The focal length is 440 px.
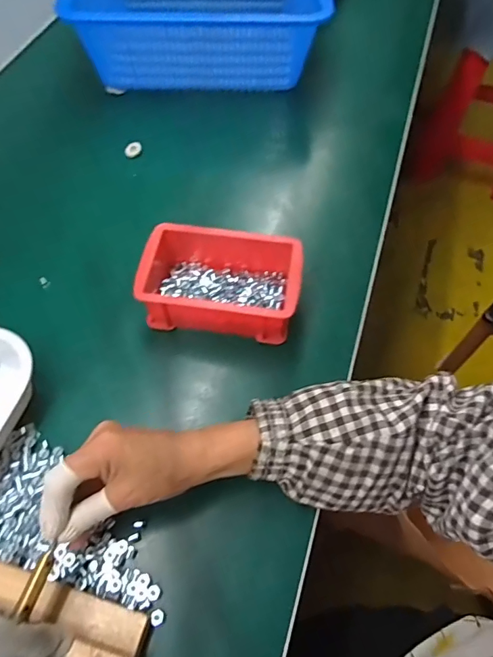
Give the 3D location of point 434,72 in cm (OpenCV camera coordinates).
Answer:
(64.8, -86.9, 160.9)

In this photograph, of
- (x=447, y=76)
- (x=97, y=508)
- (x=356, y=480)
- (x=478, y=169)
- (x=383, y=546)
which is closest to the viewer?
(x=97, y=508)

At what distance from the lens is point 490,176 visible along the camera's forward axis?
6.104 feet

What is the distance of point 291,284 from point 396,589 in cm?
75.6

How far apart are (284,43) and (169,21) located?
15.1 cm

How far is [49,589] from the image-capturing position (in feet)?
0.99

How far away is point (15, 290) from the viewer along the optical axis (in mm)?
664

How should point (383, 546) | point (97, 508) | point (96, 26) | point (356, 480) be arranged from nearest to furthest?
point (97, 508)
point (356, 480)
point (96, 26)
point (383, 546)

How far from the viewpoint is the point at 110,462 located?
0.28 m

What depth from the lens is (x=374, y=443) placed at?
318mm

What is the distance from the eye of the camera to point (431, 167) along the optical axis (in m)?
1.66

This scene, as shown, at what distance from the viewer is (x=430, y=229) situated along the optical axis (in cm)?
166.1

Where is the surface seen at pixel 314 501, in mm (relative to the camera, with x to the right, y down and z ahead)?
(54, 138, 334)

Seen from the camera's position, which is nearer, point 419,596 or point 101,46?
point 101,46

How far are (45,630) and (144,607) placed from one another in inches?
2.85

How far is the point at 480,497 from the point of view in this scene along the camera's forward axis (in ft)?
0.90

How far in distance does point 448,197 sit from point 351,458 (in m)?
1.64

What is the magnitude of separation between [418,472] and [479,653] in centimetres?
23.2

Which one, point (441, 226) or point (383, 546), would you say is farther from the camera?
point (441, 226)

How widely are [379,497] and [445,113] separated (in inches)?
68.84

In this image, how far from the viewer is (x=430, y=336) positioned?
4.812 feet

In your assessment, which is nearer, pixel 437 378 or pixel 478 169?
pixel 437 378

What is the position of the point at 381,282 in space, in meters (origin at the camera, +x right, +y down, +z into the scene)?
(0.459, -0.149, 1.517)
